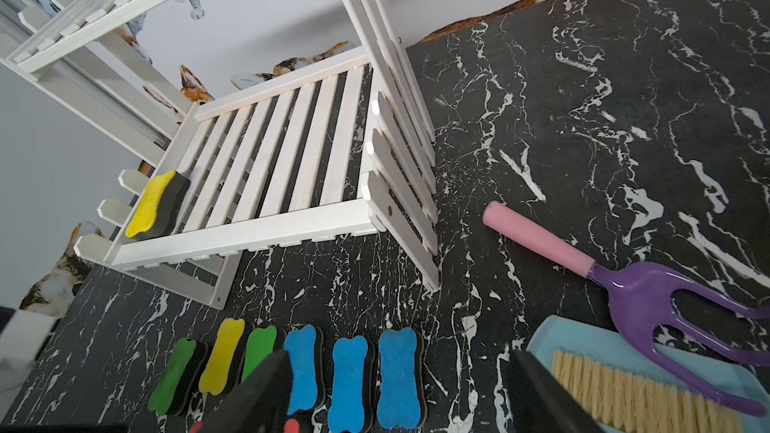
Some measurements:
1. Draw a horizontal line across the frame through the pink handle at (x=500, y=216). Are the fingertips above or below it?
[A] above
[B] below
B
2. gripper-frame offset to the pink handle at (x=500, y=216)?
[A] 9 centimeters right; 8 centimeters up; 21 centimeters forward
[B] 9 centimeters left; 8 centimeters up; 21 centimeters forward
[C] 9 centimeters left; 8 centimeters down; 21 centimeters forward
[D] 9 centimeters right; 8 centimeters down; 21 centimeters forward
D
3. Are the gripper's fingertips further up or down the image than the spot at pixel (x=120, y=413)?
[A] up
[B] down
A
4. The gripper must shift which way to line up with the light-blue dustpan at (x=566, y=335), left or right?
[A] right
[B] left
A
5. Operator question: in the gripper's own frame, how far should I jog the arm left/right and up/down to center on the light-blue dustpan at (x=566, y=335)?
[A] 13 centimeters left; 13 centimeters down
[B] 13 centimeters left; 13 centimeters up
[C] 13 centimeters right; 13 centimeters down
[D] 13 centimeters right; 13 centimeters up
C
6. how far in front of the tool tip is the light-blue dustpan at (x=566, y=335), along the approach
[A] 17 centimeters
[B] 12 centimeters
B
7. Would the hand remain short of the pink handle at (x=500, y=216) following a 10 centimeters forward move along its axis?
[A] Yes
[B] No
A
